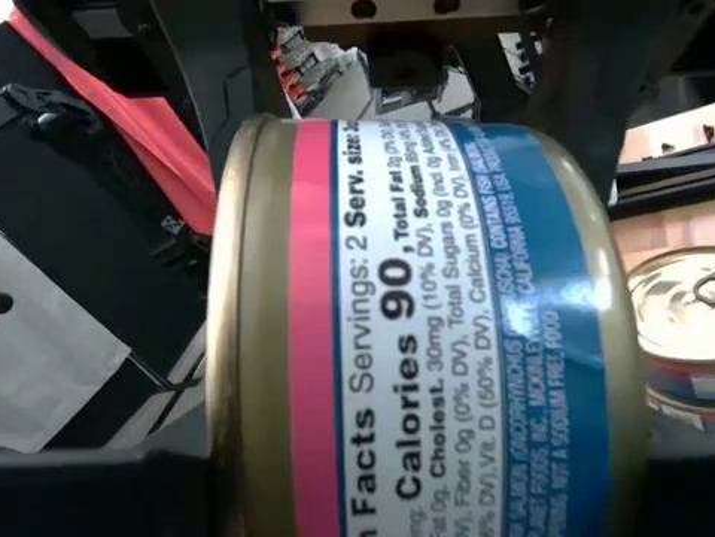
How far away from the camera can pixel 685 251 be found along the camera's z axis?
0.294 metres

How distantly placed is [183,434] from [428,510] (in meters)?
0.034

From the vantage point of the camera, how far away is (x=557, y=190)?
0.077 m

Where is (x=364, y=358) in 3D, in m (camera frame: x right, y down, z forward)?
(0.001, 0.012, 0.065)

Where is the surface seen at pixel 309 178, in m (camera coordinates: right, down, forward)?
(-0.008, -0.014, 0.075)

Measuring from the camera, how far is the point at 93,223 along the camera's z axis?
6.025ft

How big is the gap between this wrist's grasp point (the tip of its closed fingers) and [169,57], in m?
0.094

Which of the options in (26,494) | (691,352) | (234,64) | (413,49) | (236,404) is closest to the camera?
(26,494)

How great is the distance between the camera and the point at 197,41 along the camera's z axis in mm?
96

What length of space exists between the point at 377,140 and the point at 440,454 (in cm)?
5.1

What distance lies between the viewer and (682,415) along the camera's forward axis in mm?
278

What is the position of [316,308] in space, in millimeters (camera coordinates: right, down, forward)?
(-6, 5, 66)

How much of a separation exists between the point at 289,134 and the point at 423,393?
0.048 metres

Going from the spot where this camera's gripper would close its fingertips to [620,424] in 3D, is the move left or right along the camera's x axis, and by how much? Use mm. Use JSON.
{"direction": "right", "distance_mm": 25}

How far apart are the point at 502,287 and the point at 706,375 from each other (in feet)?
0.809

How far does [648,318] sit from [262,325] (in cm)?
28.4

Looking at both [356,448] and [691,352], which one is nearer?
[356,448]

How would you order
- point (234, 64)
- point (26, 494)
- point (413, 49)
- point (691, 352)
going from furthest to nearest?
point (691, 352) > point (413, 49) > point (234, 64) > point (26, 494)

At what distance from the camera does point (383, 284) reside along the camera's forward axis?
2.69 inches

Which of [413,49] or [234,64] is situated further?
[413,49]

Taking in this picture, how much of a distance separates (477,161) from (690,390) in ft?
0.841

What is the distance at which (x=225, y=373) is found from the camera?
63mm

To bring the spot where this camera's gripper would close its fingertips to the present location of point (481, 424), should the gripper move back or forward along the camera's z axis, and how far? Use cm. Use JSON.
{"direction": "back", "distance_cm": 4.4}

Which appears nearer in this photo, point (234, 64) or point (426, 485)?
point (426, 485)

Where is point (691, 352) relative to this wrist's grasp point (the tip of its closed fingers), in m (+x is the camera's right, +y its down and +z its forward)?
(0.165, 0.026, 0.143)

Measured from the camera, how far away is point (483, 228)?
0.239ft

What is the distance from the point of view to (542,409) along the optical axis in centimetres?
6.5
